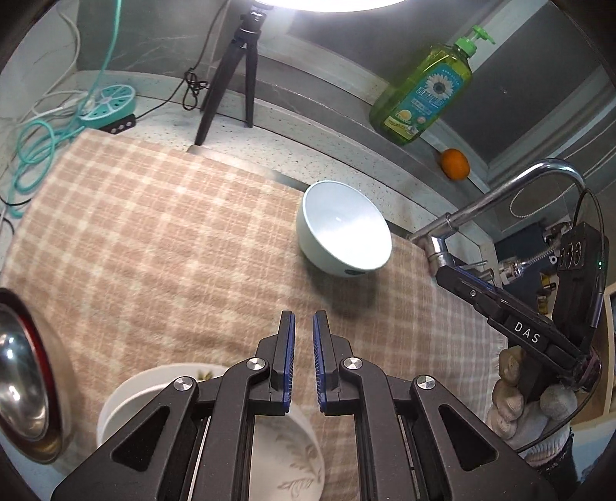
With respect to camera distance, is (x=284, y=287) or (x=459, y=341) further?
(x=459, y=341)

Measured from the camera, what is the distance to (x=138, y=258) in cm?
19.0

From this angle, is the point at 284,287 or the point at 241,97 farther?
the point at 241,97

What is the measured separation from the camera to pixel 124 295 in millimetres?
171

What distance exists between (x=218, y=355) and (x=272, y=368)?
14.1 centimetres

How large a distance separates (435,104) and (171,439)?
1.466 feet

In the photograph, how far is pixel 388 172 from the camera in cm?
42.1

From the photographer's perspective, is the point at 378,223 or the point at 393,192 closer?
the point at 378,223

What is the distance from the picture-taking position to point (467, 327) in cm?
35.7

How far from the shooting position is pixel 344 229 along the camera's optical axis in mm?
277

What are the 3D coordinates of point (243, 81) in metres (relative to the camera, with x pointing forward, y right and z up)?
(0.298, -0.097, 0.282)

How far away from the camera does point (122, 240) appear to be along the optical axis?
7.37 inches

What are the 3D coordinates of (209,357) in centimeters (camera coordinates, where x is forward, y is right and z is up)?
(18.8, -8.5, -9.1)

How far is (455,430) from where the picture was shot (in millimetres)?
46

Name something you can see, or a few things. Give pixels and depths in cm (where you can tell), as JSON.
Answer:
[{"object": "pale blue bowl", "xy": [343, 227], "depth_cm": 27.6}, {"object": "checked cloth", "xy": [154, 231], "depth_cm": 20.6}, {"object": "teal cable reel", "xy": [110, 104]}]

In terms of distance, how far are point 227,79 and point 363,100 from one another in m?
0.294

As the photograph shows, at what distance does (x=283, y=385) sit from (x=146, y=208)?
0.763 ft

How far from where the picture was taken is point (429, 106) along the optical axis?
283 millimetres
